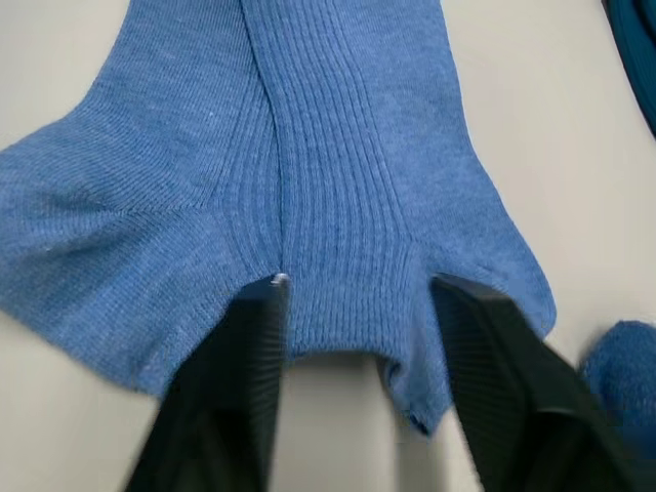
If I'm looking through this camera, how far away is the point at (503, 229)? A rough figure will do.
=> The camera is separated from the point at (503, 229) by 14 centimeters.
How much distance separates the camera from the point at (457, 152)? A rough figure will do.
=> In camera coordinates, the point at (457, 152) has a depth of 14 centimeters.
Guess how far the point at (182, 42) is from the lens. A rough figure will do.
=> From where the picture was taken, the point at (182, 42) is about 13 centimeters away.
Along the viewing direction, how far away is the point at (514, 256)? A rough figure will do.
=> Measured from the camera, the point at (514, 256) is 13 centimeters away.
